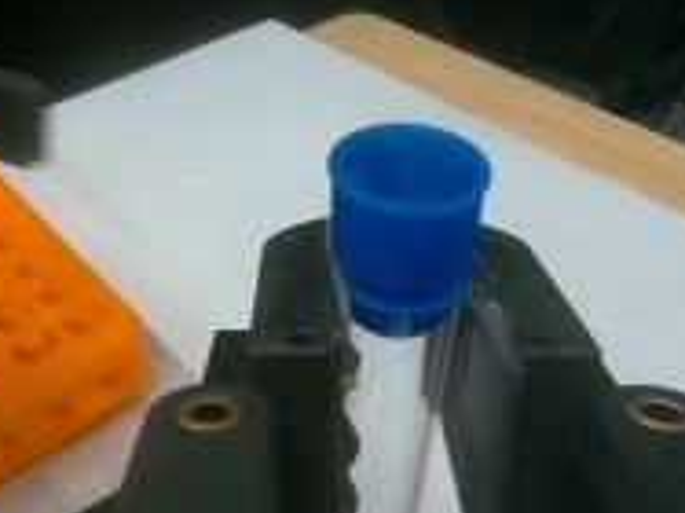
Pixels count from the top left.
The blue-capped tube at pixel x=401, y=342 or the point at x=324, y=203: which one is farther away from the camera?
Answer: The point at x=324, y=203.
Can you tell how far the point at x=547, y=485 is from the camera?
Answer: 7.6 cm.
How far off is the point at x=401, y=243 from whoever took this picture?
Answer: 6.8 cm.
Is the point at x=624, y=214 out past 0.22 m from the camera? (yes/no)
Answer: Yes.
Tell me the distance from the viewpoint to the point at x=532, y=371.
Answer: 7.0 cm.
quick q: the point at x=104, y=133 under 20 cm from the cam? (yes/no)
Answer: No.
